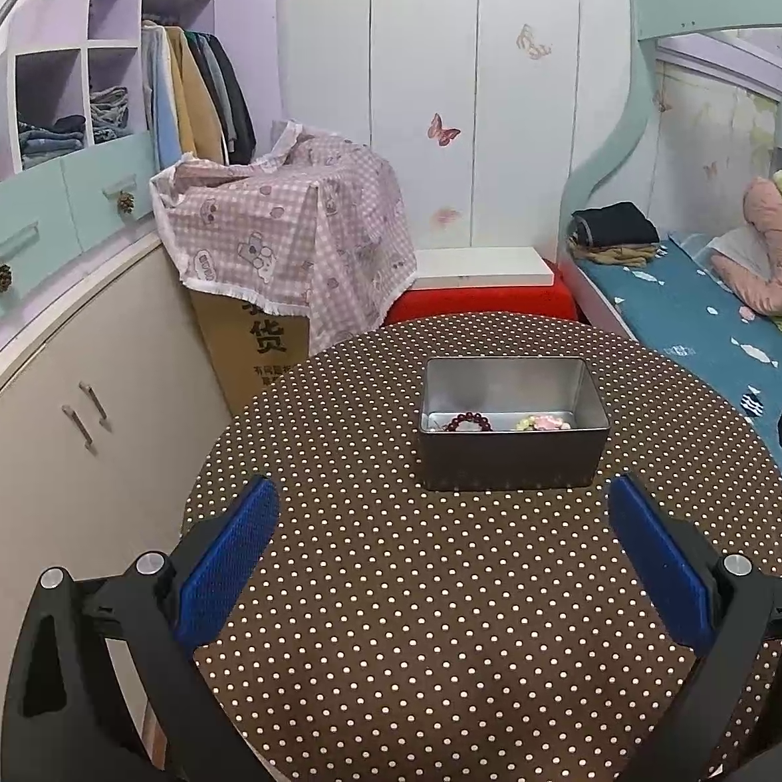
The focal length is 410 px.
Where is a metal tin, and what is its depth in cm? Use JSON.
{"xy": [568, 376], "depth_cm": 37.2}
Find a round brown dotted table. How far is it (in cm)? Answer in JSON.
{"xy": [445, 615], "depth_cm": 24.1}
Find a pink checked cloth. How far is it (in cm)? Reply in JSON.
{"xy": [291, 237], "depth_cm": 86.1}
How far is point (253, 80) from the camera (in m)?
1.158
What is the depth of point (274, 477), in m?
0.338
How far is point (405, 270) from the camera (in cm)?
144.5
